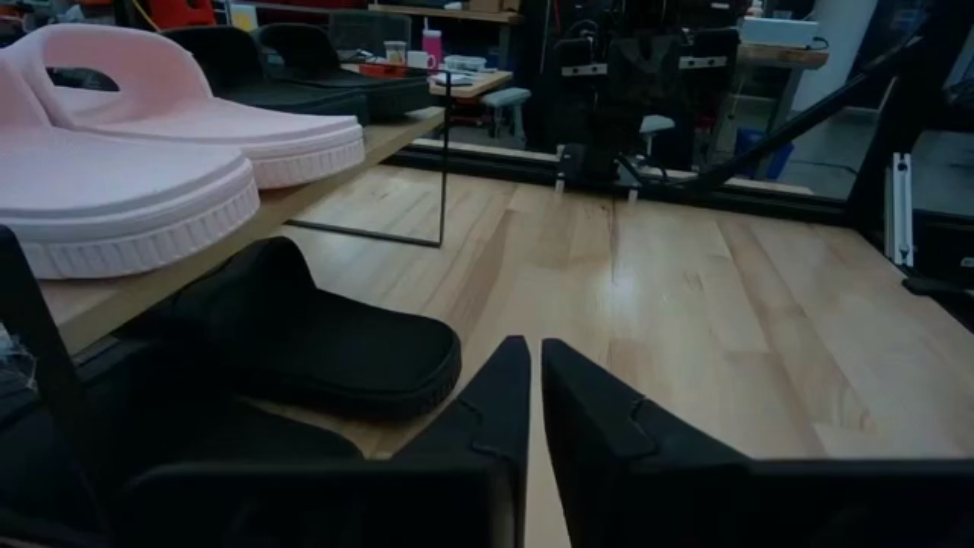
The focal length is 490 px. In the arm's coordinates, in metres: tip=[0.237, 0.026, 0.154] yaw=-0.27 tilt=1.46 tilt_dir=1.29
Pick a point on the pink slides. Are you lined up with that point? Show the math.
Pink slides: at (137, 152)
Going straight down, the gripper lands: below the picture
Error right in the picture ≈ -0.154 m
Error up in the picture ≈ 0.107 m
Picture right, in the arm's axes = (cos(yaw), sin(yaw)) = (cos(-0.27), sin(-0.27)) = (0.964, -0.267)
Picture up, in the arm's axes = (-sin(yaw), cos(yaw)) = (0.267, 0.964)
Move = error right × picture right + error up × picture up = -0.154 × (0.964, -0.267) + 0.107 × (0.267, 0.964) = (-0.120, 0.144) m
Target = tip + move = (0.237, 0.026) + (-0.120, 0.144) = (0.117, 0.170) m
Length of the move = √((-0.120)² + 0.144²) = 0.187 m
Lined up (within 0.02 m)? 0.187 ≥ 0.02, so no
